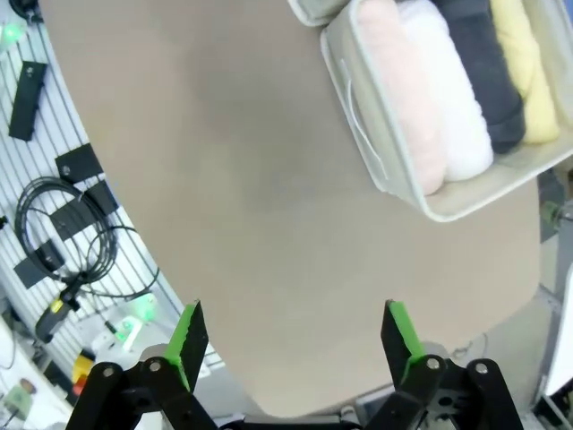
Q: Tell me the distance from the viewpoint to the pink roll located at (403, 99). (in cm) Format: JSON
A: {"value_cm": 27.5}
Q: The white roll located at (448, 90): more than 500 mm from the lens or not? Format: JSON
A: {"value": false}
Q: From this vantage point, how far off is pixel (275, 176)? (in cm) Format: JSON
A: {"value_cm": 39.3}
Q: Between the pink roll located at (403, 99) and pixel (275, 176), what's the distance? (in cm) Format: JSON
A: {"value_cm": 18.0}
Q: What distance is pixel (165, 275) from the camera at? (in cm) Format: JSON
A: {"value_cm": 42.5}
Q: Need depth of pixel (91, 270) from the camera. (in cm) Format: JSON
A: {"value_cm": 55.7}
